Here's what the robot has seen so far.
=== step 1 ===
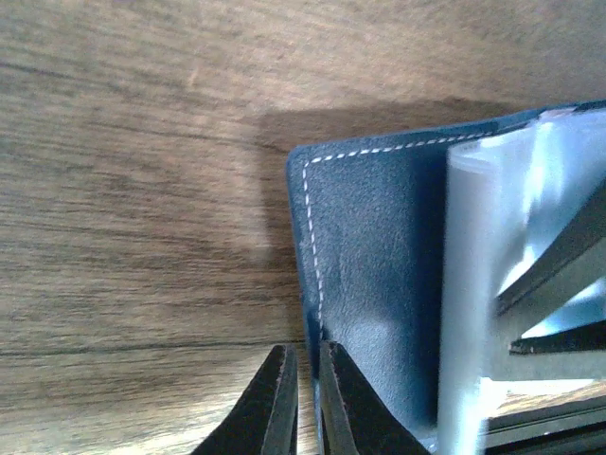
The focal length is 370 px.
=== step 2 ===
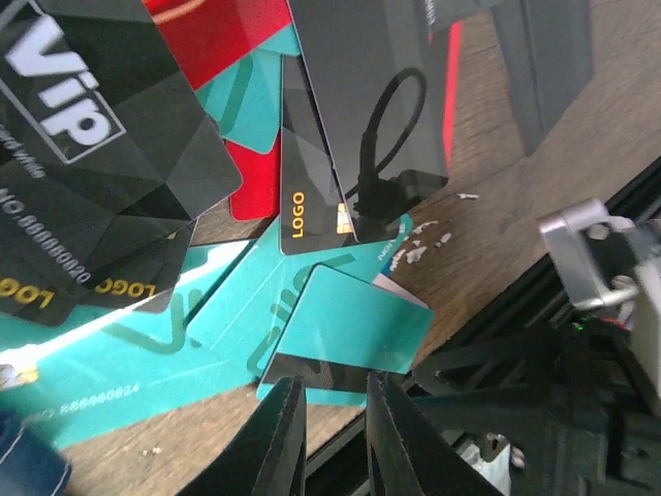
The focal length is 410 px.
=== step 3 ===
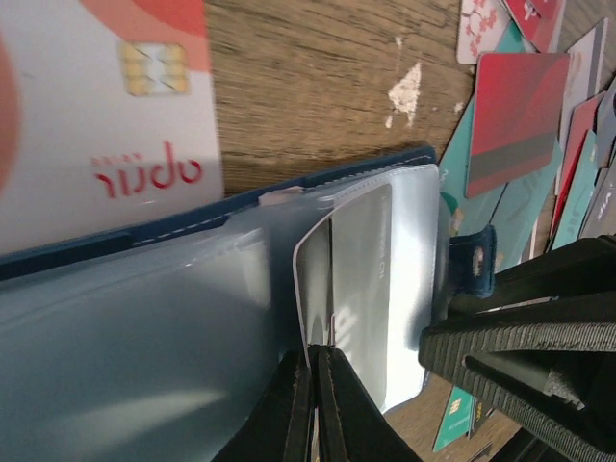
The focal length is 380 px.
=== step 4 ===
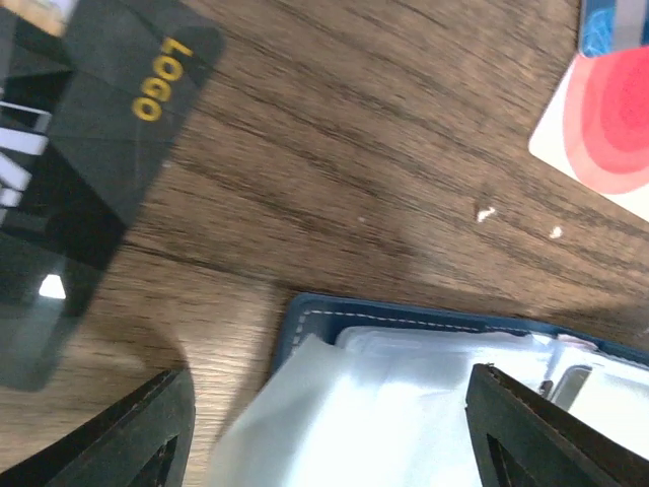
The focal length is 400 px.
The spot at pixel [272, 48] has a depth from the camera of 7.5 centimeters.
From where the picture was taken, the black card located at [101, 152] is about 7.3 centimeters away.
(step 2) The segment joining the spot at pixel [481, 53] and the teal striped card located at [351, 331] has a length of 12.9 centimeters.
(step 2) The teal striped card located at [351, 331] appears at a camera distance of 16.8 centimeters.
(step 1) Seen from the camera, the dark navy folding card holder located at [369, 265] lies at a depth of 9.8 centimeters.
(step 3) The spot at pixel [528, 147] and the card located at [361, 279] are 12.8 centimeters apart.
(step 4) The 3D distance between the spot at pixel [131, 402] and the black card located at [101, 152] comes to 4.6 centimeters.
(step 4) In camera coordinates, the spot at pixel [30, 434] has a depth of 9.0 centimeters.
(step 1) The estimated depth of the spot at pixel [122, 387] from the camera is 9.3 centimeters.
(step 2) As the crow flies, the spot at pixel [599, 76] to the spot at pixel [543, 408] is 21.1 centimeters.
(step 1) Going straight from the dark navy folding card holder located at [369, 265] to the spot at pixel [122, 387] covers 7.1 centimeters.
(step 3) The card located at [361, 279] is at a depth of 10.8 centimeters.
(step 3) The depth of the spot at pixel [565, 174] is 22.8 centimeters.
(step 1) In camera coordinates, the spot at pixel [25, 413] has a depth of 8.7 centimeters.
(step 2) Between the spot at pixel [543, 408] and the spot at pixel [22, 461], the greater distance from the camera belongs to the spot at pixel [543, 408].
